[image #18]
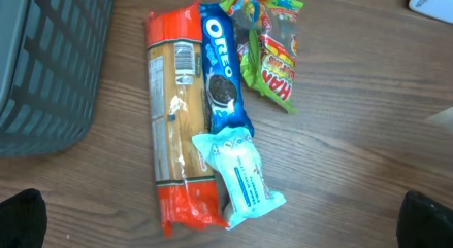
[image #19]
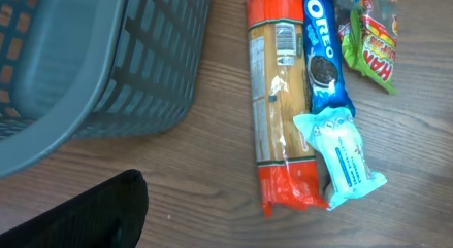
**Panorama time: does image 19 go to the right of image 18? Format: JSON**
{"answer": "no"}

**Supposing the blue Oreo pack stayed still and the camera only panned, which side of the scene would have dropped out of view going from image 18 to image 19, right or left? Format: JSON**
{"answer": "right"}

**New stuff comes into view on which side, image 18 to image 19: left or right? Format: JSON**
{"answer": "left"}

